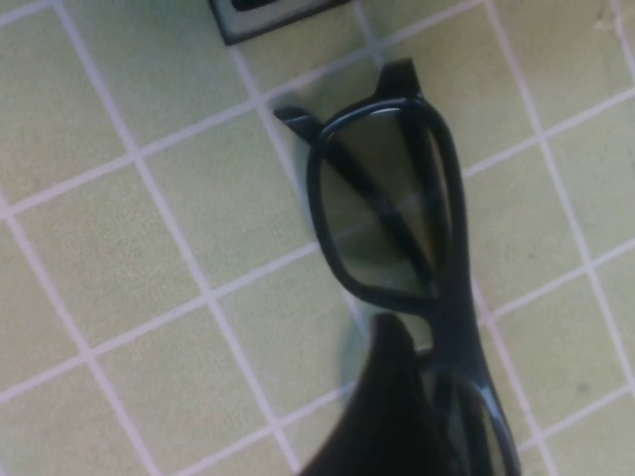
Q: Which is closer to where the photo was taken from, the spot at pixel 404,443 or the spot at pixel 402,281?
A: the spot at pixel 404,443
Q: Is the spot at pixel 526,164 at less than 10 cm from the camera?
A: nope
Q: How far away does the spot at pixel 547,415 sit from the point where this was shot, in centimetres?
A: roughly 21.2 cm
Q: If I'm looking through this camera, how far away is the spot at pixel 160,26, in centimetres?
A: roughly 17.7 cm
